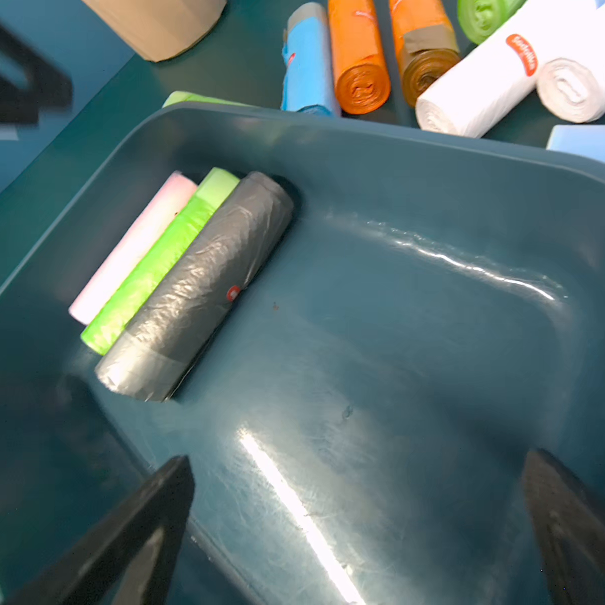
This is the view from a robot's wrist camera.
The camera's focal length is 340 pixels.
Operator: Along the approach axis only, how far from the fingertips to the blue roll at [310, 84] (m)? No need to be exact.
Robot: About 0.26 m, forward only.
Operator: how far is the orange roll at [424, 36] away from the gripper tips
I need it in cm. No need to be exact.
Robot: 27 cm in a straight line.
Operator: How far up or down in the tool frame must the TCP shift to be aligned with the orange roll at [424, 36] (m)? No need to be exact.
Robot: The up/down offset of the orange roll at [424, 36] from the tool axis, in the end effector's frame, is 0.13 m up.
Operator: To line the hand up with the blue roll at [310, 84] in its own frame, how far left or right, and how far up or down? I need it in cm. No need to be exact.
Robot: The alignment correction needed for the blue roll at [310, 84] in gripper coordinates is 4 cm left and 10 cm up.
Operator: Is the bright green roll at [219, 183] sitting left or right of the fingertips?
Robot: I'd say left.
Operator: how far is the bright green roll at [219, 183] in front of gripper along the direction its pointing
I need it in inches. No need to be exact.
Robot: Still 8 in.
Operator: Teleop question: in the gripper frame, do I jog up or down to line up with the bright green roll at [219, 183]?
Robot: In the gripper frame, the vertical direction toward the bright green roll at [219, 183] is up.
